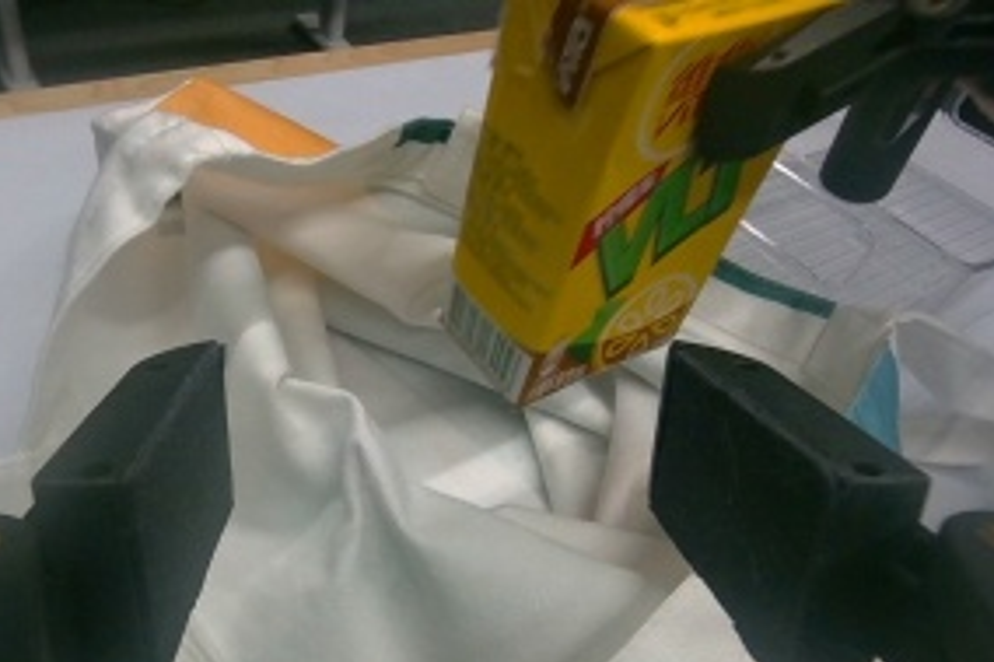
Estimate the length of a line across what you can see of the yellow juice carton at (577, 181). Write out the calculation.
True span ≈ 6.9 cm
Edges: (478, 161), (739, 214)
Apparent span = √((739 − 478)² + (214 − 161)²) = 266 px
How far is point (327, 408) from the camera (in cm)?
21.3
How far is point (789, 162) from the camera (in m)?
0.503
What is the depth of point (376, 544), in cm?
20.2
